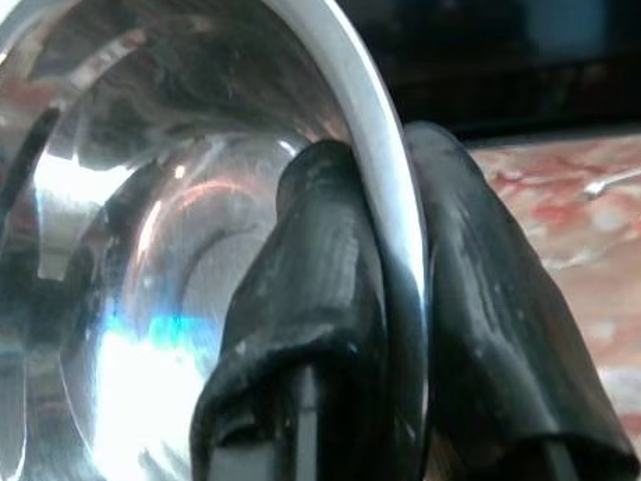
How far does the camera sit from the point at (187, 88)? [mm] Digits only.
132

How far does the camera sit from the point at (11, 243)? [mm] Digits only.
153

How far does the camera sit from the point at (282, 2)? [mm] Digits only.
78

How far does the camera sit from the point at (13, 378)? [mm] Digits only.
153

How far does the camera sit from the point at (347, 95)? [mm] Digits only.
69

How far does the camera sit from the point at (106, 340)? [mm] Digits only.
153

